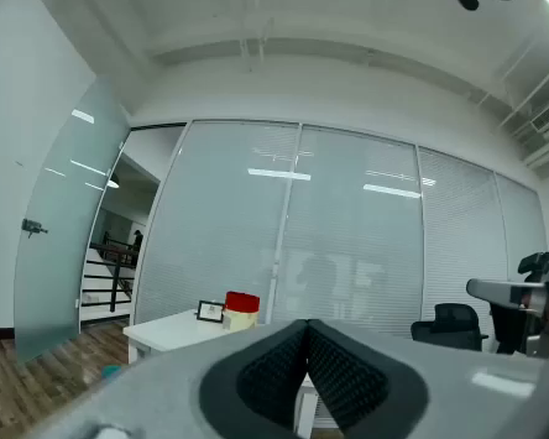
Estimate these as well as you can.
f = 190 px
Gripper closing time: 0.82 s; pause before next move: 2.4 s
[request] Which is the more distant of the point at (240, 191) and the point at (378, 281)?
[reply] the point at (240, 191)
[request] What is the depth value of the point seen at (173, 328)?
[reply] 0.76 metres
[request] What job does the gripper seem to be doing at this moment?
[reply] It isn't clear, as the gripper is not visibly holding anything.
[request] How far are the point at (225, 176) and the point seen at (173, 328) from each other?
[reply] 1.12 metres
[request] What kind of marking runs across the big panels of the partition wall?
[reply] Thin horizontal lines
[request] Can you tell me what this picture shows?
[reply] A wide-angle view of an office with a frosted glass partition, an open glass door, a white desk holding a framed item and a red-topped container, and dark gripper fingers in the foreground.
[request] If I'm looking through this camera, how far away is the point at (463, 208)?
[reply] 1.14 metres
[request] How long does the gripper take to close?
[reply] 0.82 s
